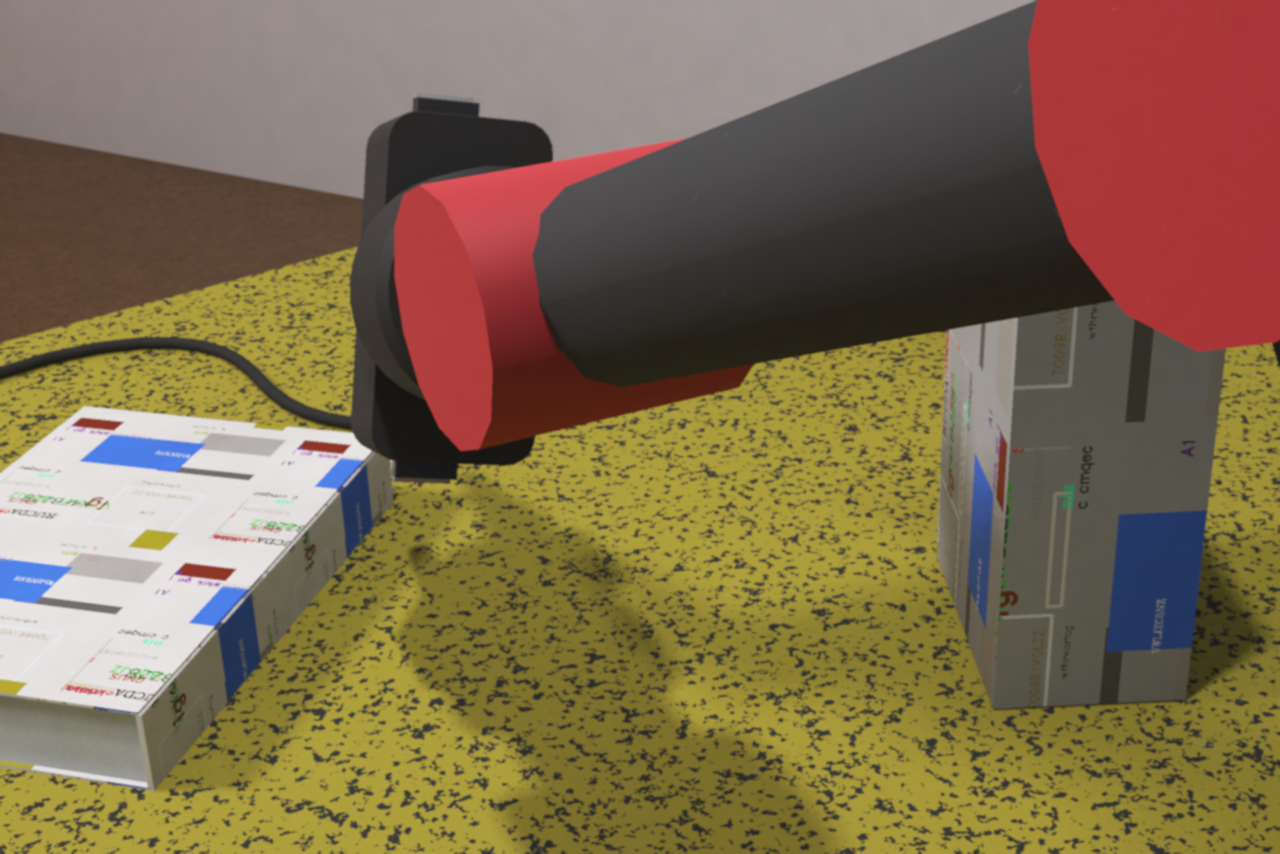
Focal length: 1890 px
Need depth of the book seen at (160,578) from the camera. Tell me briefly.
The depth of the book seen at (160,578) is 61.5 centimetres.

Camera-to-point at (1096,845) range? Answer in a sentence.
By my estimate, the point at (1096,845) is 52.2 centimetres from the camera.

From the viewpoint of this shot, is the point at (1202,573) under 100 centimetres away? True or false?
True

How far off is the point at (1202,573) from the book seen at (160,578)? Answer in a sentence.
Going straight from the book seen at (160,578) to the point at (1202,573) covers 35.3 centimetres.

